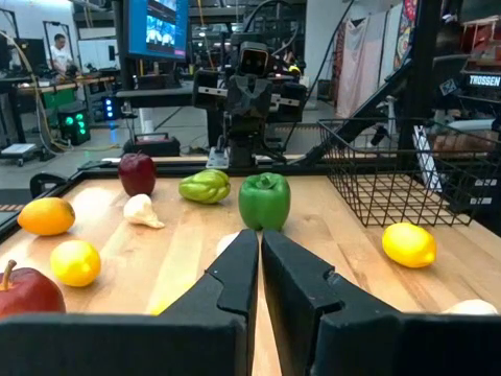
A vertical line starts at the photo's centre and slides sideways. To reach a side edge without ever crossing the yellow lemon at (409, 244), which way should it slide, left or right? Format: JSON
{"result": "left"}
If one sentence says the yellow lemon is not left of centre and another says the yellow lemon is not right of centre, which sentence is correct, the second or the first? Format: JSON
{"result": "the first"}
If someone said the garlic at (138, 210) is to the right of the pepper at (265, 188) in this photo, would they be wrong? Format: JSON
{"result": "yes"}
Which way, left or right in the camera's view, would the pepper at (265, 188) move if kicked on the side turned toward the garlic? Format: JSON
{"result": "right"}
